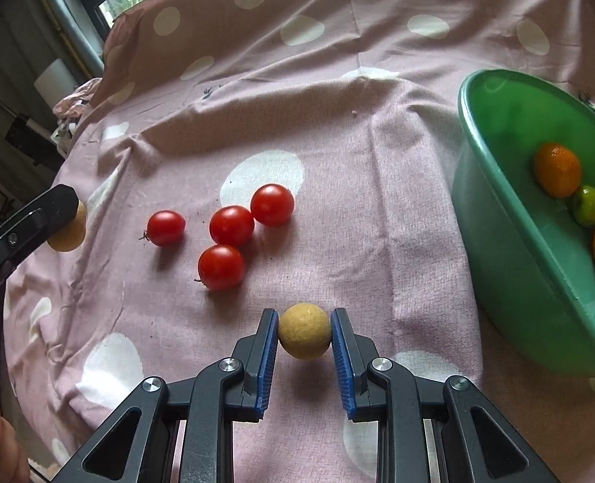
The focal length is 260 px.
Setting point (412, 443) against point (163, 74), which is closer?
point (412, 443)

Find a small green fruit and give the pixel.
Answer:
(589, 206)

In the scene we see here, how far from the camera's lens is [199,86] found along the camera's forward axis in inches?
12.77

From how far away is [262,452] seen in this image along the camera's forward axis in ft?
0.313

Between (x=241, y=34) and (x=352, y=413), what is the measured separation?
523mm

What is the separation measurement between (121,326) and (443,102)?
326 millimetres

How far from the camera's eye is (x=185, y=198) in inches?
8.35

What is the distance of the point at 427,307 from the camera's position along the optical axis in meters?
0.104

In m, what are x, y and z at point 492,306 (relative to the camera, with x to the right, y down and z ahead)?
(0.088, 0.029, 0.091)

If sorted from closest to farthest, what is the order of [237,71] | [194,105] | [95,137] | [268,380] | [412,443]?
1. [412,443]
2. [268,380]
3. [194,105]
4. [237,71]
5. [95,137]

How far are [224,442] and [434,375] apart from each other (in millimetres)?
88

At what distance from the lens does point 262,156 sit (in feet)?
0.700

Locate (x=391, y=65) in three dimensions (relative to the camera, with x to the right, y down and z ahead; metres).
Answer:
(0.114, -0.220, 0.252)

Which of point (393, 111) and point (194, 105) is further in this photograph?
point (194, 105)

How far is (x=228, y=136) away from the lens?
22.7 centimetres

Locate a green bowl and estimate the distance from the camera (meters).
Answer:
(495, 162), 0.067 meters

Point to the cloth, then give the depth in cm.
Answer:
(348, 150), 18.6 cm

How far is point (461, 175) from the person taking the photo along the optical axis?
0.114 meters

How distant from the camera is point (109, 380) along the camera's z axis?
0.138m
